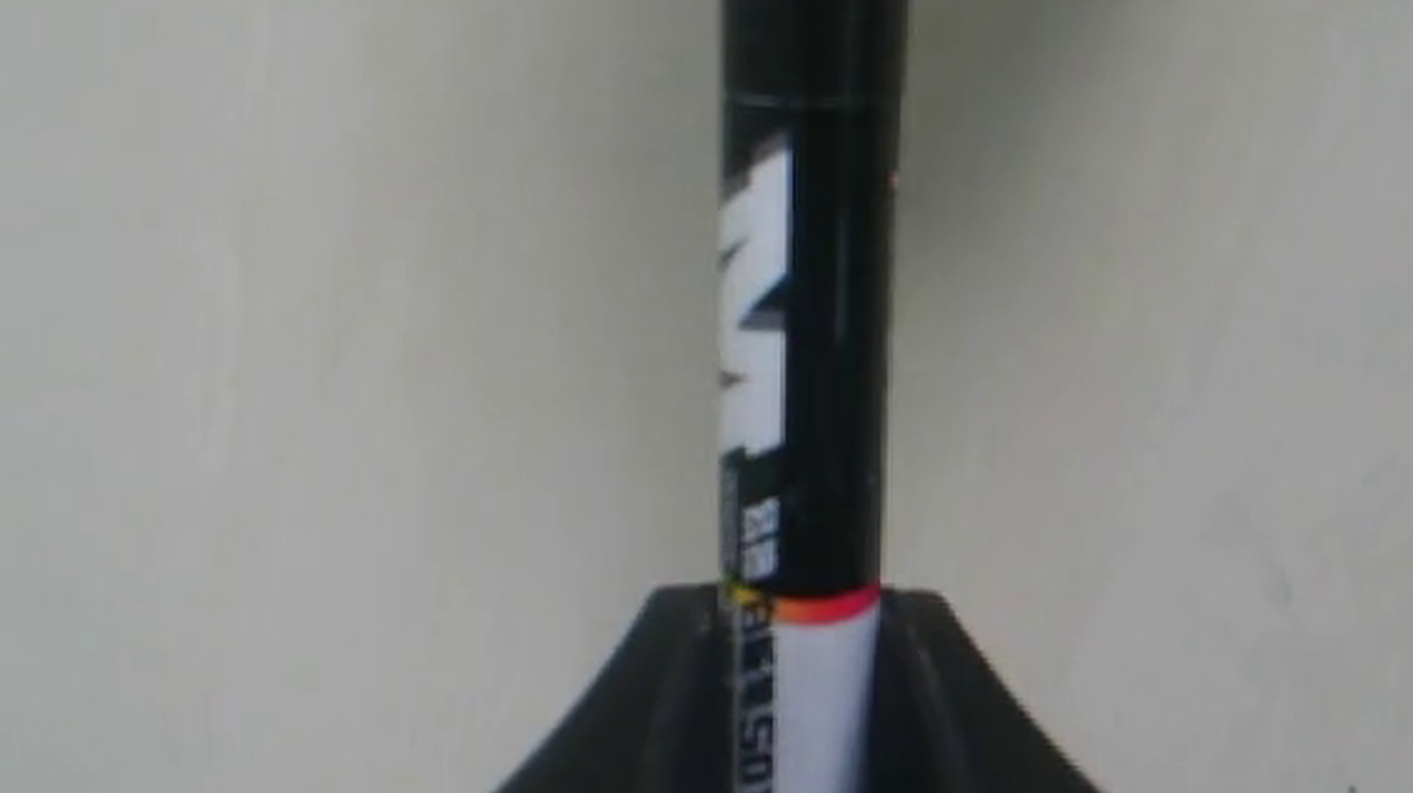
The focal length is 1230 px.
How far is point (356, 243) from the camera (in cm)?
15.4
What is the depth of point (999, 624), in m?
0.157
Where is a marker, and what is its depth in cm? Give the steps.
Location: (806, 311)
Edges: (719, 410), (886, 410)
Span in the image = 886 − 719 = 167 px
Actual span ≈ 1.3 cm
Distance = focal length × actual span / span in the image = 1230 × 1.3 / 167 = 9.6 cm
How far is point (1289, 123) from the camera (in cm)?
13.1
